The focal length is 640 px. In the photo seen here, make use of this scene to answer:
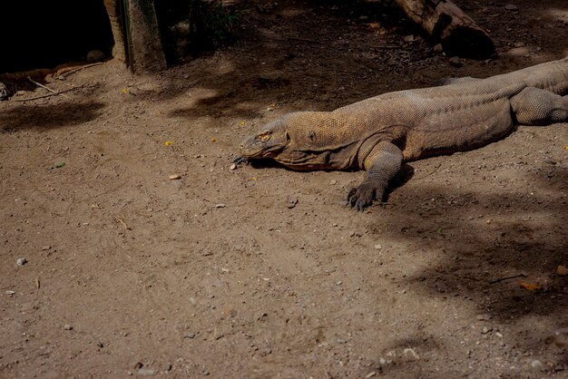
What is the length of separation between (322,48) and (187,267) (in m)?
4.30

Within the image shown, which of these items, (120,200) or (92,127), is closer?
(120,200)

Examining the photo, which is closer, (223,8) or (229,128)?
(229,128)

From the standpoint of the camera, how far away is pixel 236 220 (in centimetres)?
460

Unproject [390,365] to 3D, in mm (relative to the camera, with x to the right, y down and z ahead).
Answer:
(528, 875, 3193)

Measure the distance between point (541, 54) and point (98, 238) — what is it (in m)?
5.15

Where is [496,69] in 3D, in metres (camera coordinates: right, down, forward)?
(2.24, -1.27, 6.79)

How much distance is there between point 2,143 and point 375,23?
473 centimetres

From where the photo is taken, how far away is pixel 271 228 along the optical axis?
4.48 meters

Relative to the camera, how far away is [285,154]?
5.17 m

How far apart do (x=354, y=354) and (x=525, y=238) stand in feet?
4.87

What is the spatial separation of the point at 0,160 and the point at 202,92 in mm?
2143

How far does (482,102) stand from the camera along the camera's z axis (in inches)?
213

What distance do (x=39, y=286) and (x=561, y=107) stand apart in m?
4.42

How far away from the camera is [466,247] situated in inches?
159

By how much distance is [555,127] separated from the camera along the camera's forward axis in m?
5.54

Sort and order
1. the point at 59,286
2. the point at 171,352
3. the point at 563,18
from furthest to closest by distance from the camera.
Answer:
the point at 563,18 → the point at 59,286 → the point at 171,352

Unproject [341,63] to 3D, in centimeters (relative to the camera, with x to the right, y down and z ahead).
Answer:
(65, -142, 723)

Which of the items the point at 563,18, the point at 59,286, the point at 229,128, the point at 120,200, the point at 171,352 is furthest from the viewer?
the point at 563,18

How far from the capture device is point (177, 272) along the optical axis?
4.07 metres

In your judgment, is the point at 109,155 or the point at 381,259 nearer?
the point at 381,259

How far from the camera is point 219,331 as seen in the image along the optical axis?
354 centimetres

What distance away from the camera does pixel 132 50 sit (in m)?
7.20
